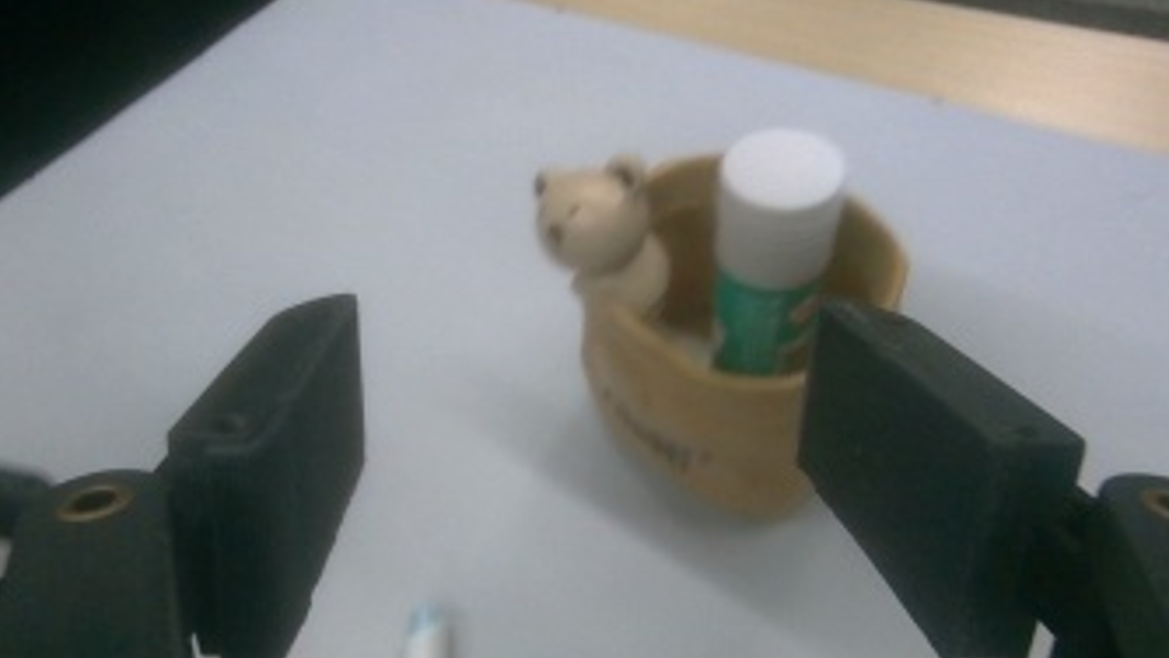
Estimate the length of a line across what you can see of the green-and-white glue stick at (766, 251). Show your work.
Physical span ≈ 2.7 cm
Opposite edges: (715, 249), (830, 255)
Span in pixels = √((830 - 715)² + (255 - 249)²) = 115 px
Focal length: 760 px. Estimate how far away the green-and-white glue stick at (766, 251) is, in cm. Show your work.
Distance from the camera = focal length × physical span / span in pixels = 760 × 2.7 / 115 = 17.8 cm
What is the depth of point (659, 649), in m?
0.206
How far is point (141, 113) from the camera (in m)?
0.446
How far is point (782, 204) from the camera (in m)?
0.177
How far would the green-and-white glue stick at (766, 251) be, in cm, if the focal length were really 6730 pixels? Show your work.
Distance from the camera = focal length × physical span / span in pixels = 6730 × 2.7 / 115 = 158.0 cm
